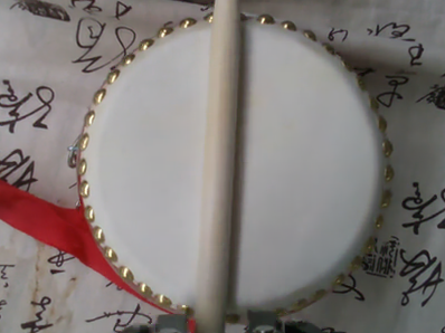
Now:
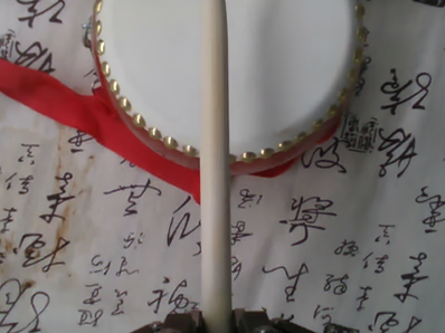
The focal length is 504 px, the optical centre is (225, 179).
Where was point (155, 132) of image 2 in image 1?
[145, 288]
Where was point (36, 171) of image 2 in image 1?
[10, 295]
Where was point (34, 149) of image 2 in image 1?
[8, 269]
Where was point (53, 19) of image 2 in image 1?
[37, 124]
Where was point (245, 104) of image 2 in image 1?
[252, 259]
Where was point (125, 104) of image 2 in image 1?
[111, 255]
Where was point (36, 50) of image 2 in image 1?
[16, 158]
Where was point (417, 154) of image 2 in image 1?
[444, 280]
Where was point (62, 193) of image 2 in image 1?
[38, 321]
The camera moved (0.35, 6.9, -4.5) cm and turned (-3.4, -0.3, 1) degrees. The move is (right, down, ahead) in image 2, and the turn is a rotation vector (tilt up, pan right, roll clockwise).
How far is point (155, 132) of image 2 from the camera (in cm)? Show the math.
Same point in image 1: (145, 288)
Lens distortion: small
Corrected for the turn = (145, 288) rotated by (3.4, 0.3, -1) degrees = (150, 258)
Parallax in y = 258 - 132 = 126 px
Pixels from centre = 258 - 179 = 79 px
Depth = (focal length * move down - pixels from centre * move ahead) / parallax = (504 * 6.9 - 79 * (-4.5)) / 126 = (3477.6 - (-355.5)) / 126 = 3833.1 / 126 = 30.4 cm
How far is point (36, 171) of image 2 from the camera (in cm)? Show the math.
Same point in image 1: (10, 295)
Lens distortion: small
Corrected for the turn = (10, 295) rotated by (3.4, 0.3, -1) degrees = (17, 267)
Parallax in y = 267 - 171 = 96 px
Pixels from centre = 267 - 179 = 88 px
Depth = (focal length * move down - pixels from centre * move ahead) / parallax = (504 * 6.9 - 88 * (-4.5)) / 96 = (3477.6 - (-396)) / 96 = 3873.6 / 96 = 40.4 cm
